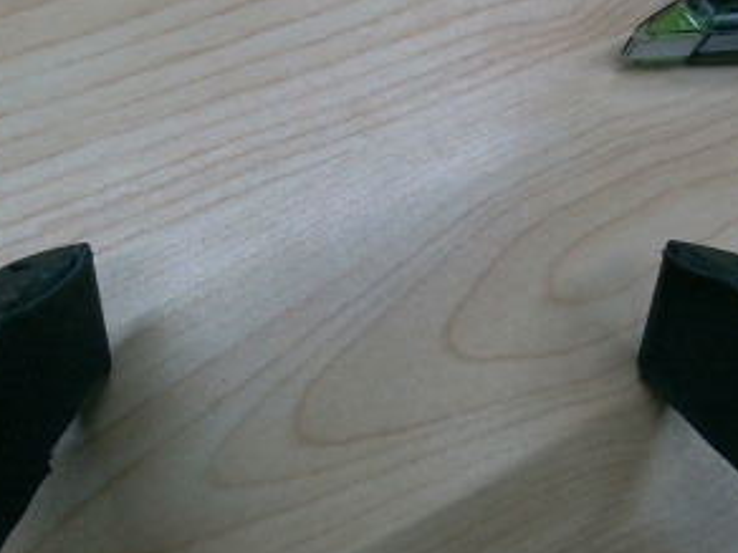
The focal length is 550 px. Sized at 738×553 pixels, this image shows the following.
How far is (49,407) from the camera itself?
0.222 feet

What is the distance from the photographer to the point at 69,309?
73 mm

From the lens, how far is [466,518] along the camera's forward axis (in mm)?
87

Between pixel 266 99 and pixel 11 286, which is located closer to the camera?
pixel 11 286

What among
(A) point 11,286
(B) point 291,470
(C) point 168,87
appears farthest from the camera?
(C) point 168,87

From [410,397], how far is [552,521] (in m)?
0.03

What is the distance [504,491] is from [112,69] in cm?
11.4

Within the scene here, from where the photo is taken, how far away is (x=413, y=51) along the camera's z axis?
0.12 m

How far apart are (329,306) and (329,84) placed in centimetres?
5.0

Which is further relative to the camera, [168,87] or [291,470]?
[168,87]

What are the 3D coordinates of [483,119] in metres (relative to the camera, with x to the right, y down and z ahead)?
(0.024, -0.033, 0.117)

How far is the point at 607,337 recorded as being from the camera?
0.327 feet

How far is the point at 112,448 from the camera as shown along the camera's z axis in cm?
8.7

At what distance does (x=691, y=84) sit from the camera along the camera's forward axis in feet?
0.41

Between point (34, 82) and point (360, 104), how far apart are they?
0.07 m

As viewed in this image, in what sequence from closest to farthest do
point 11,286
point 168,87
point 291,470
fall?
point 11,286 → point 291,470 → point 168,87

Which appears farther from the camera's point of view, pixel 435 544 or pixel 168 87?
pixel 168 87

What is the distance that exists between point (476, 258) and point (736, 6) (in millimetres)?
77

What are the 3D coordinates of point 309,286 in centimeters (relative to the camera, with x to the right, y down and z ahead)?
(-1.1, 0.2, 10.0)

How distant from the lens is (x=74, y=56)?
11.7 centimetres

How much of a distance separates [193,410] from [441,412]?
0.04 m

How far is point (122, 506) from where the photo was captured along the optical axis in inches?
3.28

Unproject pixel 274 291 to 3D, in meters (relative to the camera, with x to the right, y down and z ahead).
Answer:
(-0.017, 0.003, 0.099)
